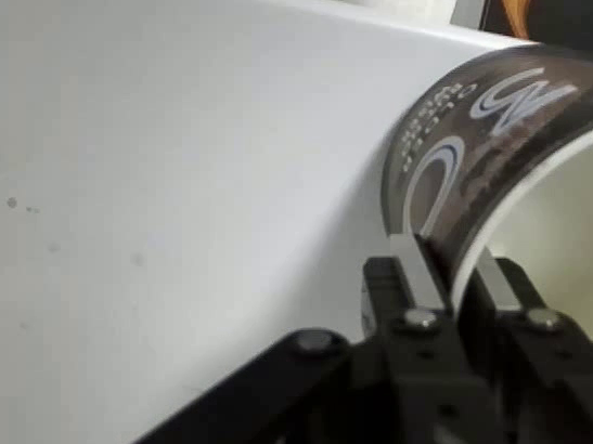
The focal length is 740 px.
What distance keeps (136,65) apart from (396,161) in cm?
8.2

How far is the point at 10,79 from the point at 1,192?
1.41 inches

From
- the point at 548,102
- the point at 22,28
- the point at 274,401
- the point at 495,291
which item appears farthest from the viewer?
the point at 22,28

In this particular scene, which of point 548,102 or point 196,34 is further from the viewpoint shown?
point 196,34

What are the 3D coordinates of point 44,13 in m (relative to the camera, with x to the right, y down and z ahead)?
(-0.073, -0.061, 0.214)

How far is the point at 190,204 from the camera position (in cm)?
23.3

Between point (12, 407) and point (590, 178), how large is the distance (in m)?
0.204

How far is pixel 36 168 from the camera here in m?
0.229

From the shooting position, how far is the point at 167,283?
0.241m

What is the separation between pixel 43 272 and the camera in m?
0.240

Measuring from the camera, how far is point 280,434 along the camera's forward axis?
106 mm

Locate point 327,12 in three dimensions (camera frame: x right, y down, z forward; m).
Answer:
(0.009, -0.062, 0.215)

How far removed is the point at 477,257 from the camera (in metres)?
0.151

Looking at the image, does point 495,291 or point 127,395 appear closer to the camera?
point 495,291

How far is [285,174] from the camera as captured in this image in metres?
0.230

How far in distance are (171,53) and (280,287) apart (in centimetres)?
8.2

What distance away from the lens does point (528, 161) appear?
149mm

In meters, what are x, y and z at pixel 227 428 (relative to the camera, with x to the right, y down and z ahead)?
(-0.009, 0.028, 0.101)

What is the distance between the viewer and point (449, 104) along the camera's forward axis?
0.200 metres

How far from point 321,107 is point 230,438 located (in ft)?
0.461

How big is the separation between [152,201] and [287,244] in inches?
1.76

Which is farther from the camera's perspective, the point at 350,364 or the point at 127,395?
the point at 127,395

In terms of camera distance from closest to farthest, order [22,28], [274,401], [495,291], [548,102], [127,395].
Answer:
[274,401]
[495,291]
[548,102]
[22,28]
[127,395]
